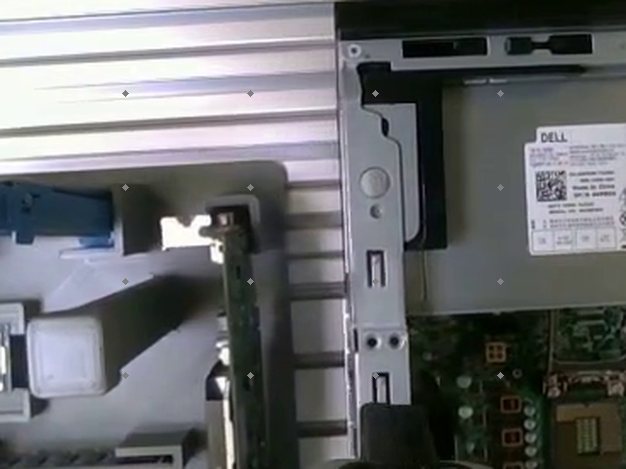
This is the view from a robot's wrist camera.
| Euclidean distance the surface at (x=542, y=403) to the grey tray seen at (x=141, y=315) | 21.8 cm |
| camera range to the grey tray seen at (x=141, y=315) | 30.7 cm |
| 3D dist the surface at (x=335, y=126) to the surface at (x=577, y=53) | 18.3 cm |
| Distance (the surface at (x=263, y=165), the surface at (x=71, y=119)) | 11.2 cm |
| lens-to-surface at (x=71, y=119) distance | 38.2 cm |
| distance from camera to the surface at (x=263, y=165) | 37.6 cm |
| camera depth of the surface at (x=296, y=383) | 38.2 cm |
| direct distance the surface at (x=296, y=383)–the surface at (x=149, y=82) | 18.9 cm |
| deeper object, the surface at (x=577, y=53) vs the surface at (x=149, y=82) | The surface at (x=149, y=82) |
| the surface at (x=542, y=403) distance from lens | 36.2 cm |
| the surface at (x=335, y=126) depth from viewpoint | 37.5 cm |
